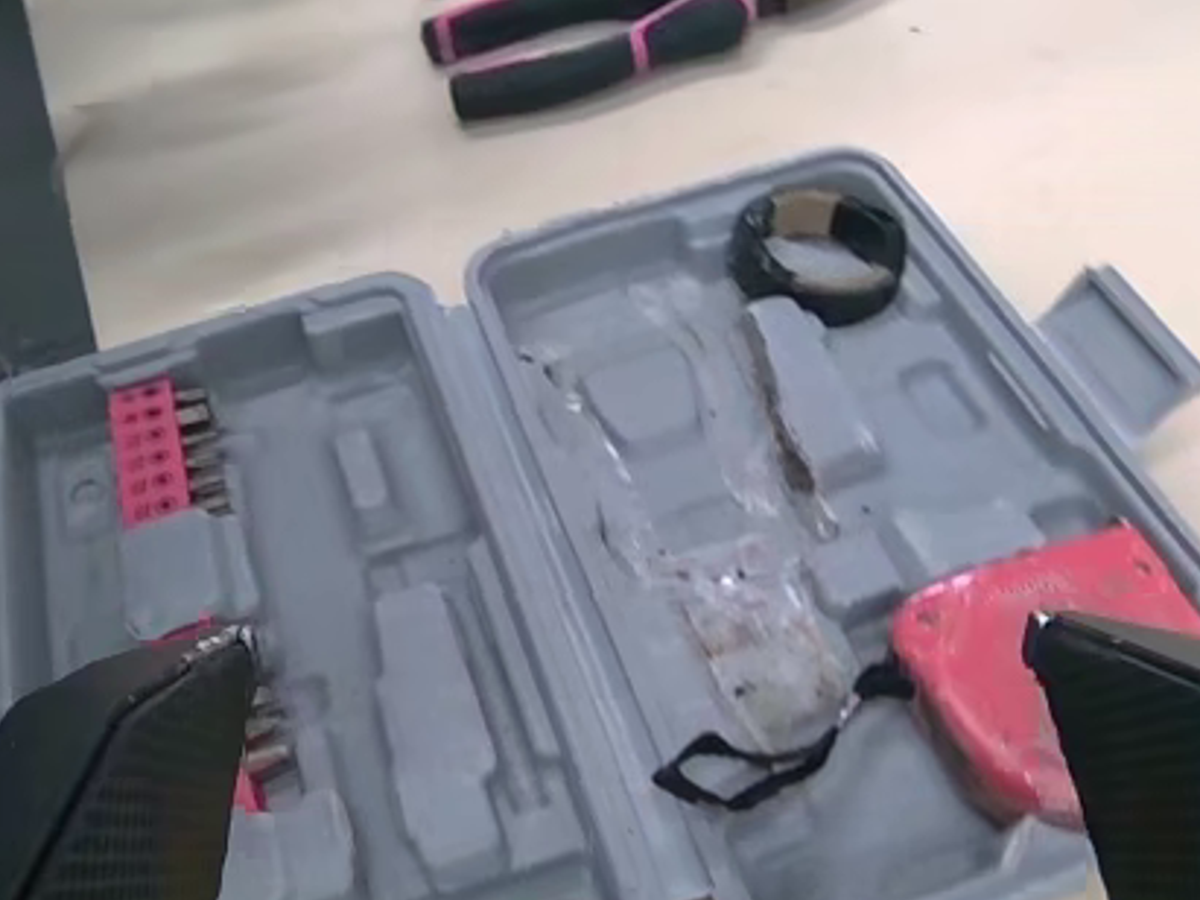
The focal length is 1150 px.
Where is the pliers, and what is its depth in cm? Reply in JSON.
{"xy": [690, 7], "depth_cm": 36.9}
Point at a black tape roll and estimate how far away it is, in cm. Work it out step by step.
Position in the image: (807, 211)
Edge pixels: (735, 224), (898, 282)
Span in pixels = √((898 - 735)² + (282 - 224)²) = 173 px
Real span ≈ 4.5 cm
Distance from the camera = focal length × real span / span in pixels = 1150 × 4.5 / 173 = 29.9 cm
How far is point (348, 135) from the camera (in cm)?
37.5
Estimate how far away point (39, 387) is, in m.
0.285
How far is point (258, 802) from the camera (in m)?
0.223
